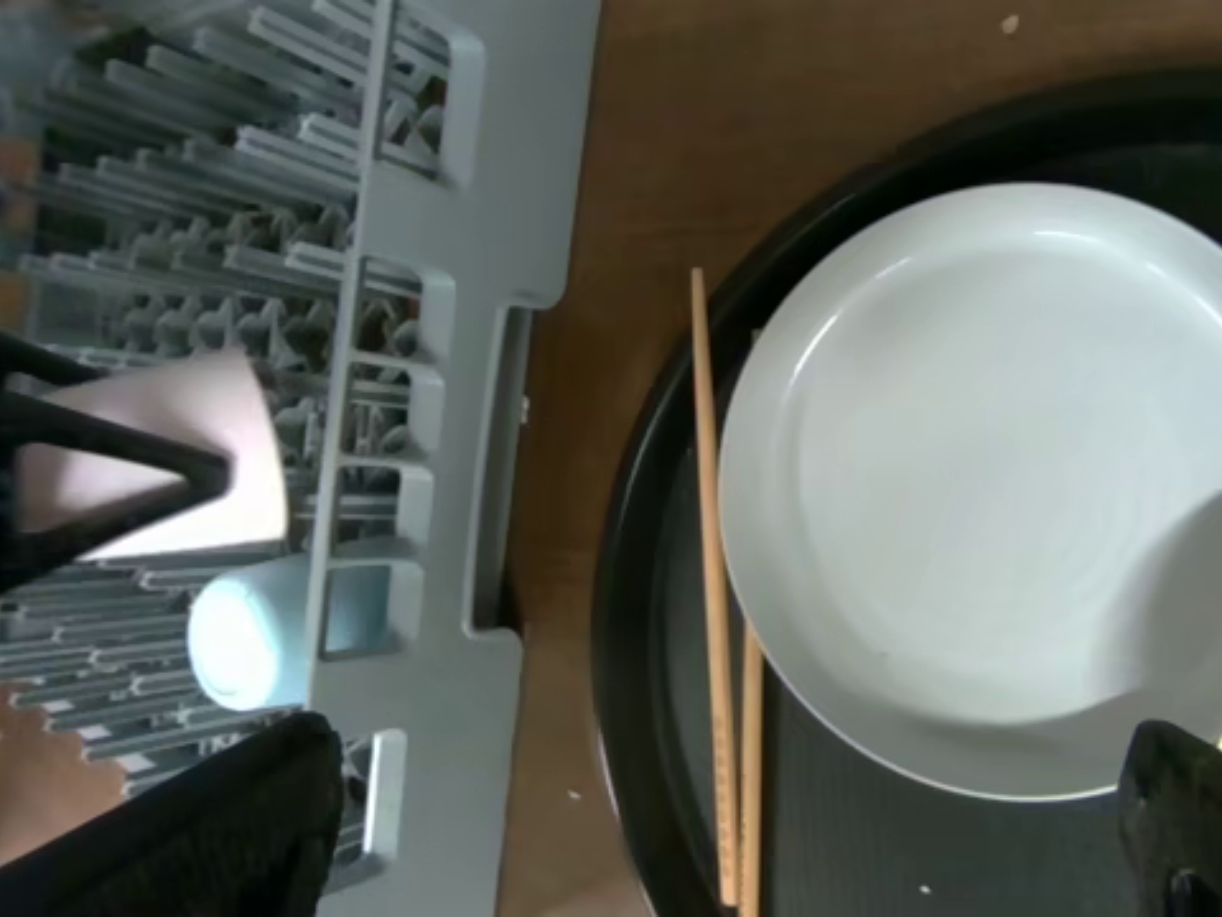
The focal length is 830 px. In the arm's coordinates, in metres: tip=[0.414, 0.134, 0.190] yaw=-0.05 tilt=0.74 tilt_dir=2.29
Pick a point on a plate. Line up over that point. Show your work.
Plate: pixel (1034, 454)
Going straight down, the gripper lands at: (1059, 611)
Error right in the picture ≈ -0.006 m
Error up in the picture ≈ 0.049 m
Picture right, in the arm's axes = (cos(yaw), sin(yaw)) = (cos(-0.05), sin(-0.05)) = (0.999, -0.050)
Picture up, in the arm's axes = (-sin(yaw), cos(yaw)) = (0.050, 0.999)
Move = error right × picture right + error up × picture up = -0.006 × (0.999, -0.050) + 0.049 × (0.050, 0.999) = (-0.004, 0.049) m
New position = tip + move = (0.414, 0.134) + (-0.004, 0.049) = (0.410, 0.183) m
Length of the move = √((-0.004)² + 0.049²) = 0.049 m
Lined up already (within 0.02 m)? 0.049 ≥ 0.02, so no
